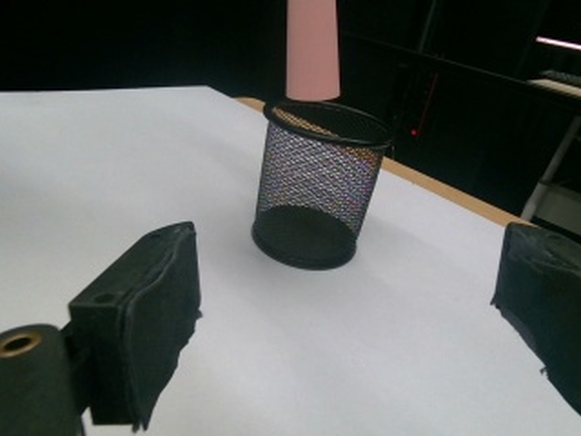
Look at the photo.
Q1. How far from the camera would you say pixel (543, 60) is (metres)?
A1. 1.322 m.

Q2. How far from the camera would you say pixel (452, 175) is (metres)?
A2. 1.615 m.

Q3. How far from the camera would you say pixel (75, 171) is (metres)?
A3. 0.346 m.

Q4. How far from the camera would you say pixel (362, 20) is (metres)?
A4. 1.470 m.

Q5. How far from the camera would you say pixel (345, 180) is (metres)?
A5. 0.252 m.

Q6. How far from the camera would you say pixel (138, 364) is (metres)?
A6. 0.065 m.

